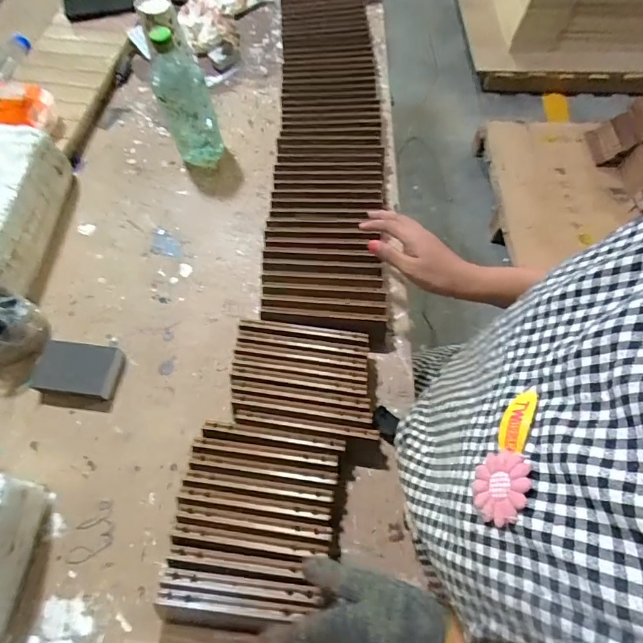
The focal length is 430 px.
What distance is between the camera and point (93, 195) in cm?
78.1

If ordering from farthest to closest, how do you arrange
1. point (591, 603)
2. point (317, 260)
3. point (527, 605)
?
point (317, 260) → point (527, 605) → point (591, 603)

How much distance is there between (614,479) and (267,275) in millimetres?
500

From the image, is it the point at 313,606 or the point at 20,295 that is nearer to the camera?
the point at 313,606

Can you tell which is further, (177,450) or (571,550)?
(177,450)

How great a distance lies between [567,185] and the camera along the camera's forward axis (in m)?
1.699

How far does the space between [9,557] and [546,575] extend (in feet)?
1.718

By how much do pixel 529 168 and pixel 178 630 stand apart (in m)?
1.835

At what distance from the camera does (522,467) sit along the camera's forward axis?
228 mm

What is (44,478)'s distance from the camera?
541 millimetres

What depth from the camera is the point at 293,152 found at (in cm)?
74.6

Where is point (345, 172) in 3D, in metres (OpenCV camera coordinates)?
(0.038, -0.242, 0.705)

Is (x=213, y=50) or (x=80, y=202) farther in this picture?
(x=213, y=50)

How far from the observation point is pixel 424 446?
363mm

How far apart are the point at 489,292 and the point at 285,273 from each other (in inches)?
10.90

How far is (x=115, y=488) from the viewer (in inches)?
21.07

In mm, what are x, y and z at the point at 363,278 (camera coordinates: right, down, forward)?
(59, -61, 609)

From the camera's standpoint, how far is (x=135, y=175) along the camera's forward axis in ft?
2.651

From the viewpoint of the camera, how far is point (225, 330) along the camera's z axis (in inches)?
24.69

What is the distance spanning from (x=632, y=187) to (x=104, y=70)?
183.7 cm

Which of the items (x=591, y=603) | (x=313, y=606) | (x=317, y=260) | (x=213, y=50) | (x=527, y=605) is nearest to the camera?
(x=591, y=603)

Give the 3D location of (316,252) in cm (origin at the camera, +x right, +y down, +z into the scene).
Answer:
(-0.7, -10.0, 63.2)

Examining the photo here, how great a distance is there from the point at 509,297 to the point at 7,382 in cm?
68.1
